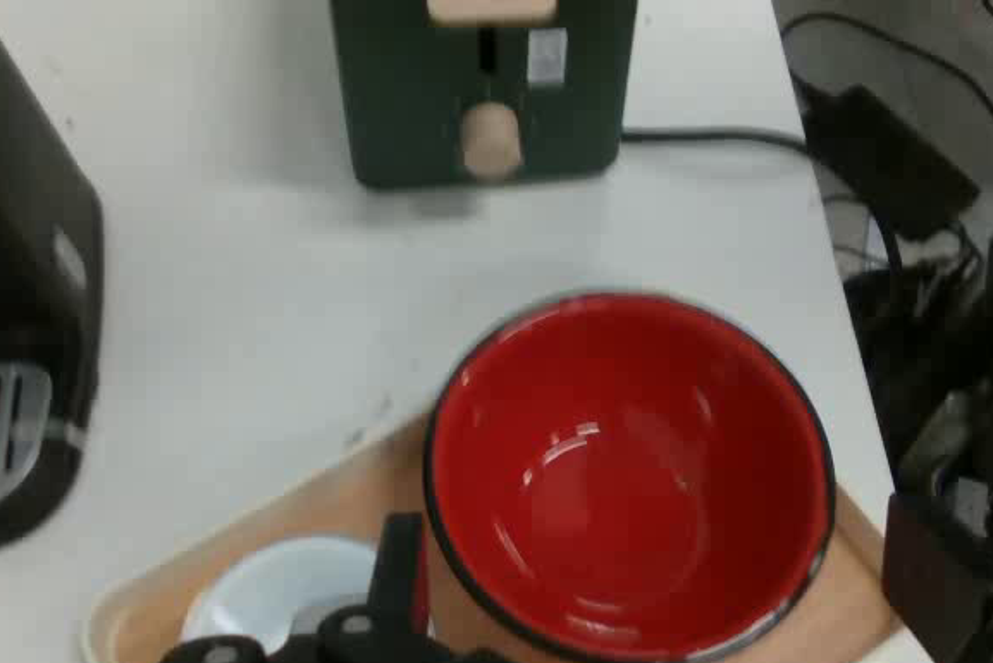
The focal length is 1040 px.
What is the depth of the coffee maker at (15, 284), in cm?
43.4
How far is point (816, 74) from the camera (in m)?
1.31
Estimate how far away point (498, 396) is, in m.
0.43
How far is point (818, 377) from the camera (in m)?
0.49
